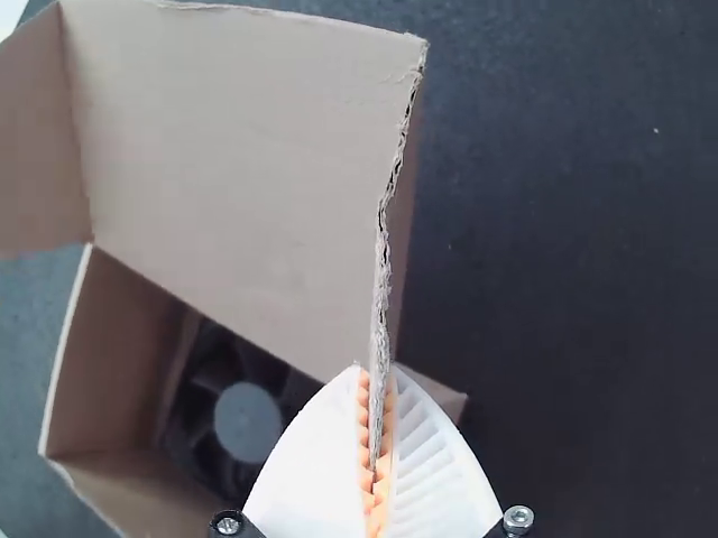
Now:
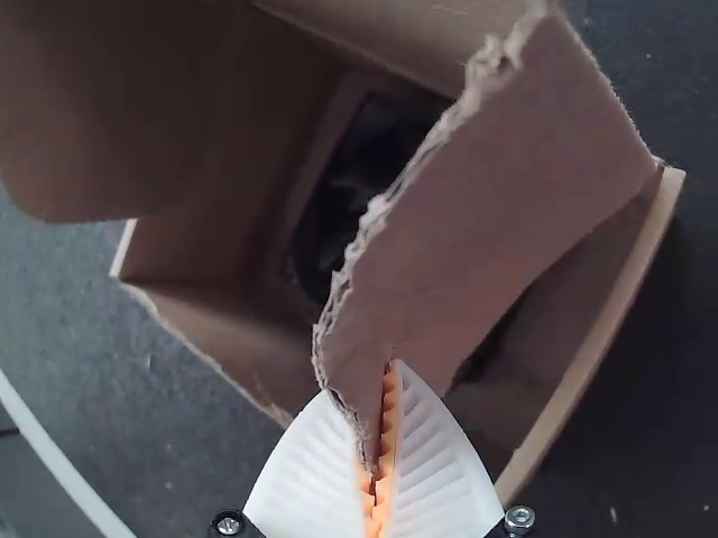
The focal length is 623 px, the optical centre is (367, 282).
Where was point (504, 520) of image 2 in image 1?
on the gripper
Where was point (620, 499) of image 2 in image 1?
out of view
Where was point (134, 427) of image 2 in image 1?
out of view
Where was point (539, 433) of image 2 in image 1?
out of view
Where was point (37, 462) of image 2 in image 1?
out of view
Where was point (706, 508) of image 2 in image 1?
out of view
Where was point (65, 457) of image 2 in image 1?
out of view
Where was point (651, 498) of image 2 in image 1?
out of view
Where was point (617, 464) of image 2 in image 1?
out of view
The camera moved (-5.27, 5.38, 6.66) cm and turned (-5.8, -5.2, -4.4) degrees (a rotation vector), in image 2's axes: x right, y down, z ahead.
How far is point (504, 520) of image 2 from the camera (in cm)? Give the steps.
Same point in image 1: it moves with the camera, so can't triangulate
Estimated depth ~ 10.1 cm
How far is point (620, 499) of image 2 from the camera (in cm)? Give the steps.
Same point in image 1: out of view, so can't triangulate
Estimated depth ~ 22.4 cm
